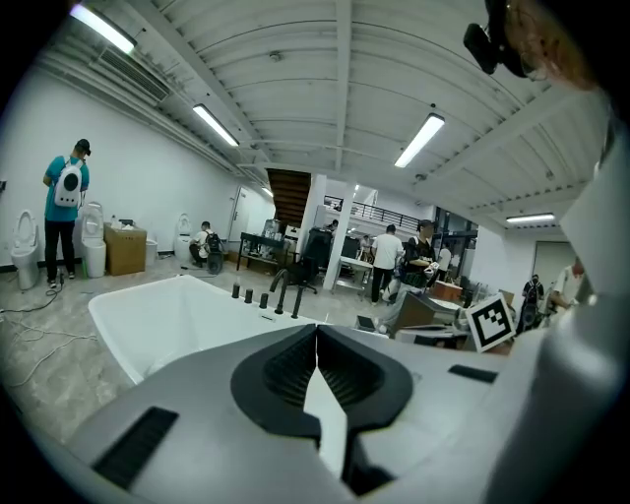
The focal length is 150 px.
Query: How much distance separates the camera from the spot at pixel 228,247? Reply in plain English.
Result: The depth is 4.59 m.
Query: In the actual world, the spot at pixel 222,231 is how far from the spot at pixel 300,281? Reply in plain English.
Result: ~3.43 m
Query: Give me the depth of the spot at pixel 227,268. Reply in plain English.
Result: It's roughly 3.16 m from the lens.
Query: What's the depth of the spot at pixel 324,173 in this frame? Reply in plain English.
Result: 3.40 m.
Query: How far away does the spot at pixel 222,231 sit from the point where this was shot? Reply in plain English.
Result: It's 4.60 m away.
